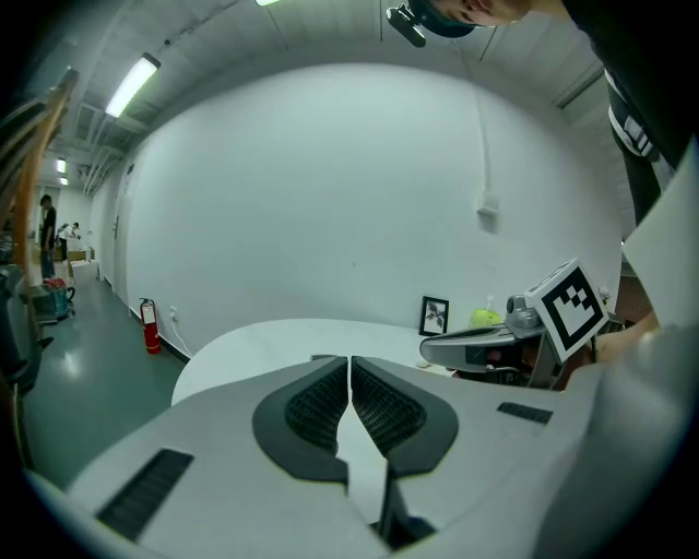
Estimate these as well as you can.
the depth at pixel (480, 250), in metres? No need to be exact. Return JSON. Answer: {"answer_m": 0.61}
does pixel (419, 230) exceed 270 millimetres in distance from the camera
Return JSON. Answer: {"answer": true}
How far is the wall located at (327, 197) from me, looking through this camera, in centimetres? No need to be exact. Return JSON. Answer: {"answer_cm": 67}
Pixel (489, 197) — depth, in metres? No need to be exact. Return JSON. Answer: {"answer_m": 0.54}
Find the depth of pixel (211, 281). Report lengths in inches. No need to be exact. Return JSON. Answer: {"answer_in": 31}
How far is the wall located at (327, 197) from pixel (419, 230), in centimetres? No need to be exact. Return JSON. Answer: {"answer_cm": 41}
